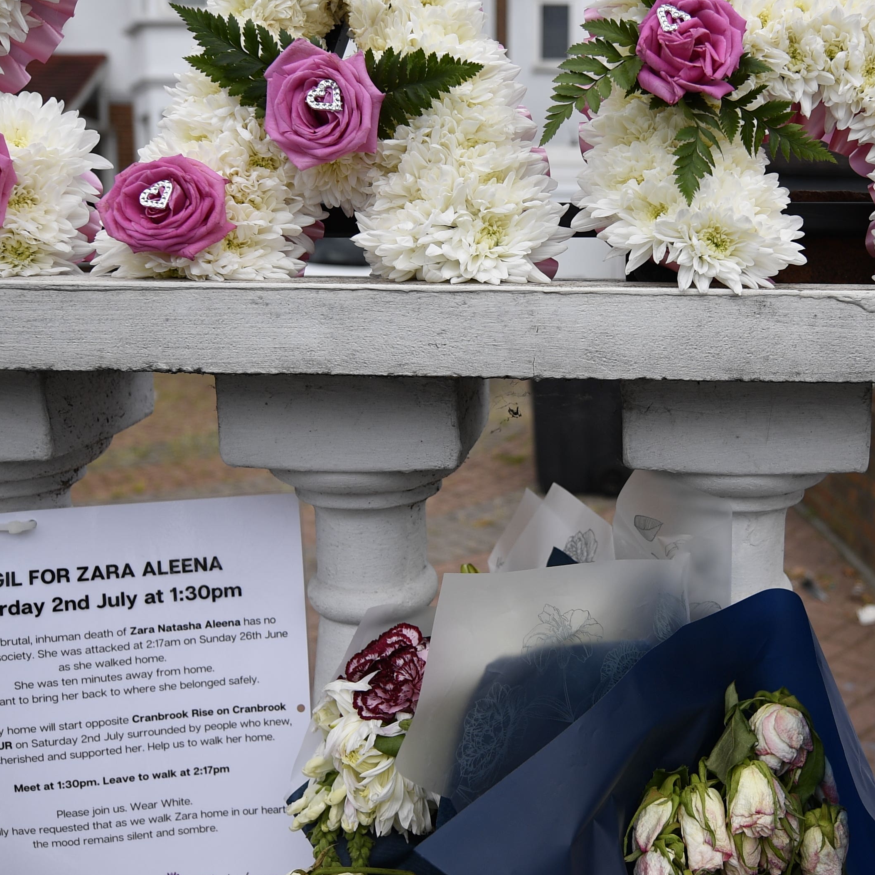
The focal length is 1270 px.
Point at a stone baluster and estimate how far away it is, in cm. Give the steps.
Location: (748, 455)
Endpoints: (623, 423), (865, 467)
Apparent span = √((865 - 623)² + (467 - 423)²) = 246 px
Real span ≈ 12.9 cm
Depth = focal length × real span / apparent span = 1270 × 12.9 / 246 = 66.6 cm
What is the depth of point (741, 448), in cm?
66.3
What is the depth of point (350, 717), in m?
0.641
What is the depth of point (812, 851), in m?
0.565
